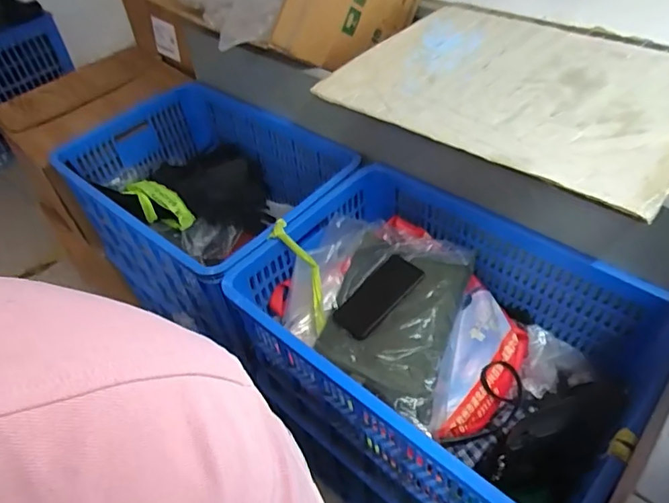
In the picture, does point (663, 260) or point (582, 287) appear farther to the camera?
point (582, 287)

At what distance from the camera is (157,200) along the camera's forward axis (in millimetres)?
1183

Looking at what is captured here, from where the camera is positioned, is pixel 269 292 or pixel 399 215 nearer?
pixel 269 292

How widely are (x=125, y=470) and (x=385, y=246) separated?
82.1 cm

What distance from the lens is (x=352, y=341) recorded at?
34.19 inches

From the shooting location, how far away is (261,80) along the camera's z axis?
1.062 m

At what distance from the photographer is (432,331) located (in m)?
0.841

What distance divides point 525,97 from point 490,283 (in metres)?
0.331

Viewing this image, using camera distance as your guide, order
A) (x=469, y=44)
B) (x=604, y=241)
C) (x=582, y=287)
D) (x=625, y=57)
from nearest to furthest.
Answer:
(x=604, y=241) → (x=582, y=287) → (x=625, y=57) → (x=469, y=44)

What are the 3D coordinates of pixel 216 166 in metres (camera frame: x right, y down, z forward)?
(-0.291, -0.210, 1.259)

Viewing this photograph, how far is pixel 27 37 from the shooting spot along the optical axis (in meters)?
1.845

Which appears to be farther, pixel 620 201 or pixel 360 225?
pixel 360 225

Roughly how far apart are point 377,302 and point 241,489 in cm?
71.4

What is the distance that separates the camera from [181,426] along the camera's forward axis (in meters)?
0.164

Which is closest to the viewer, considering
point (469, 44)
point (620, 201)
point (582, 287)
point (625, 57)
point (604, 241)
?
point (620, 201)

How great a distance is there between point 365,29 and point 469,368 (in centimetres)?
69.7

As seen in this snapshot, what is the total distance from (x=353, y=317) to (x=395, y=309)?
0.073 m

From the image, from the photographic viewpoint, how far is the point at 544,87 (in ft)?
2.862

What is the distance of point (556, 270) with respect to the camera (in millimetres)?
841

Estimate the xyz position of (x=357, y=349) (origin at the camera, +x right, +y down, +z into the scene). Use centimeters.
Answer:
(3.8, 16.2, 84.6)

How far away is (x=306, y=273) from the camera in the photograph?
92.5cm

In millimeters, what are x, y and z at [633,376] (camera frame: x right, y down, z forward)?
(457, 191, 778)

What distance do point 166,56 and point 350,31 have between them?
591 millimetres
